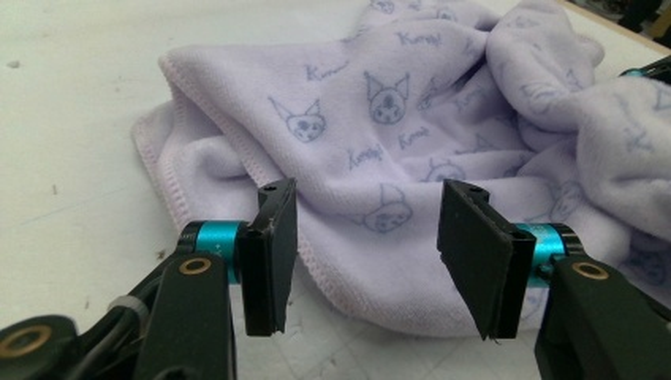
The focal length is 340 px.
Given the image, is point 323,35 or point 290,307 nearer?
point 290,307

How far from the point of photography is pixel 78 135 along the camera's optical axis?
6.39 inches

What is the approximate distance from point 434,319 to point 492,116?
137 mm

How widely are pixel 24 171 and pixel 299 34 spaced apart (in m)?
0.192

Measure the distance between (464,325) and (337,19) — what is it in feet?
0.841

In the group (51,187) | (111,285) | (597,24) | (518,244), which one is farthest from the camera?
(597,24)

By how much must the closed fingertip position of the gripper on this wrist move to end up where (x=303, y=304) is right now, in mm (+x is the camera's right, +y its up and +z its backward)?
(-21, -34, -11)

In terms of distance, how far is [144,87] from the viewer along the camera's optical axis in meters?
0.192

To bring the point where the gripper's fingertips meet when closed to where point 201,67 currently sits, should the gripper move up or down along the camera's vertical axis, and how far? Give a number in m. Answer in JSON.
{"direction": "up", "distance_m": 0.057}

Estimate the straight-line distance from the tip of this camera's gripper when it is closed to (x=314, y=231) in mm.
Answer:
21

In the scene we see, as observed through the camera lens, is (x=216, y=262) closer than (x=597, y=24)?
Yes

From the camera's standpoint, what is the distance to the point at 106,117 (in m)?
0.173

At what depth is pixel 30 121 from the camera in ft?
0.536

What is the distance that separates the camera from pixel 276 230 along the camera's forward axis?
0.076 m

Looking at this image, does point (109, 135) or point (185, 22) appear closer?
point (109, 135)

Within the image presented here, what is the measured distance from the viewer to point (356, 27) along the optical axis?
0.282 metres

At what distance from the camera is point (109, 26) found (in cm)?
22.7

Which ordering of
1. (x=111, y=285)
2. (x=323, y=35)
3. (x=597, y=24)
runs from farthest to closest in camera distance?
(x=597, y=24)
(x=323, y=35)
(x=111, y=285)

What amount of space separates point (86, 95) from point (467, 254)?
0.202 metres

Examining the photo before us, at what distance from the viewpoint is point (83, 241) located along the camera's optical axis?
0.130m

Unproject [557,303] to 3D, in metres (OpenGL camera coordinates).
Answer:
(0.043, -0.022, -0.066)

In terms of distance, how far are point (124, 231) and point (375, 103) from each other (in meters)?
0.124

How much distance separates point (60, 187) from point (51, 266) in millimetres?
38

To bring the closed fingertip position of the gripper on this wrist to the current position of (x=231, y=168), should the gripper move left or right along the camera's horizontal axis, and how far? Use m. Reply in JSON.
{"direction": "left", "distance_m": 0.050}

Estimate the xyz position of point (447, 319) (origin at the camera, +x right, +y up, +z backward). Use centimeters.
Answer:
(3.7, -4.3, -11.4)

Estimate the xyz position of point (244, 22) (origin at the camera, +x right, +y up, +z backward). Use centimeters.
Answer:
(-6.9, 12.6, -25.8)

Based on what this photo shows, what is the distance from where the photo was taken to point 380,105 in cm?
17.1
